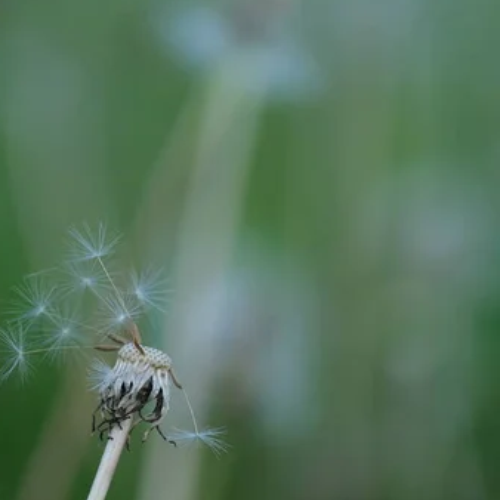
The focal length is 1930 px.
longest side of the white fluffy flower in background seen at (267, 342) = 0.041 meters.
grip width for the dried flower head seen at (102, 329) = 0.031 meters.
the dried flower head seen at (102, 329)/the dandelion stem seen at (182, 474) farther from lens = The dandelion stem.
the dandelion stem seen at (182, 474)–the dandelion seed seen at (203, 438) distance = 0.101 meters.
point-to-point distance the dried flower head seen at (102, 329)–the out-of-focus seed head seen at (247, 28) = 0.168 meters.
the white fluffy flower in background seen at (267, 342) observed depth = 0.375 meters.
